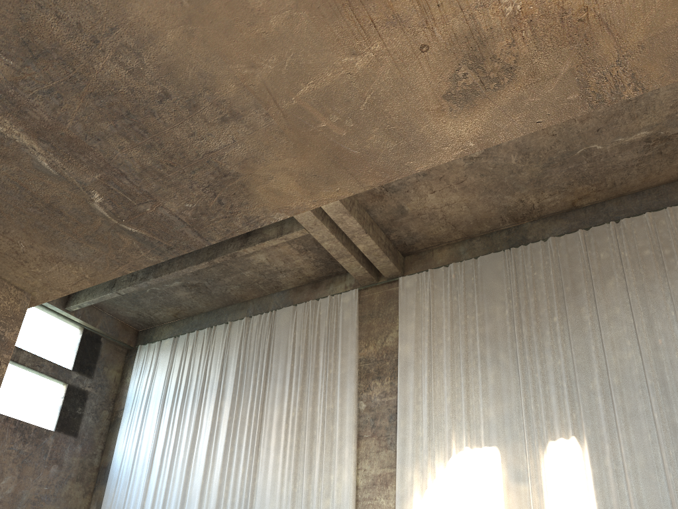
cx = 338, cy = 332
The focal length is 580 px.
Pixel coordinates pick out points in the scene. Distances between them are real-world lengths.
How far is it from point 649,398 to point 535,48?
8488mm

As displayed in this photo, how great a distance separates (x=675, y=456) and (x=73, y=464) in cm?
1432

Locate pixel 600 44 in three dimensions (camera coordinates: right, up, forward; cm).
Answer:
(129, 142, 286)

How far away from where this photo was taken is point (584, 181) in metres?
11.5

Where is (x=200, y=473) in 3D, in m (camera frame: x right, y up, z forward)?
(-3.37, -3.42, 14.19)

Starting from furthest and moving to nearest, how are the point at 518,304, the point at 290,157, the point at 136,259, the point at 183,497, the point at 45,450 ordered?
the point at 45,450, the point at 183,497, the point at 518,304, the point at 136,259, the point at 290,157

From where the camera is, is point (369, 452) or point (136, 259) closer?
point (136, 259)

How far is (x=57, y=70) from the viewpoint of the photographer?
3.17m

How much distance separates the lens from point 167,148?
3.65m

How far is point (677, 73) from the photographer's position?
2.99 m

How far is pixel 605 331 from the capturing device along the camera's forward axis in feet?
34.8

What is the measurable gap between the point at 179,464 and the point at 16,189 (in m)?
11.7

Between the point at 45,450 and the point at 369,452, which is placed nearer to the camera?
the point at 369,452

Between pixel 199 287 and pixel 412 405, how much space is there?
7093mm

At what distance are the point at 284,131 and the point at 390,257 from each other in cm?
1001

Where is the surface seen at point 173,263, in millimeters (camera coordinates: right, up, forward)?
(-4080, 1723, 14372)

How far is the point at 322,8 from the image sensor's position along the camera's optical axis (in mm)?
2773

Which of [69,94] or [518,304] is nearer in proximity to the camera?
[69,94]

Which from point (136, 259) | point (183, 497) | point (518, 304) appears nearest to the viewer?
point (136, 259)

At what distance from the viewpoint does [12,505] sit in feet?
46.8

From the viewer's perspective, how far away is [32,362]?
1541 cm

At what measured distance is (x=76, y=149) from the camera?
12.1ft

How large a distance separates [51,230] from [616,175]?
34.2 feet
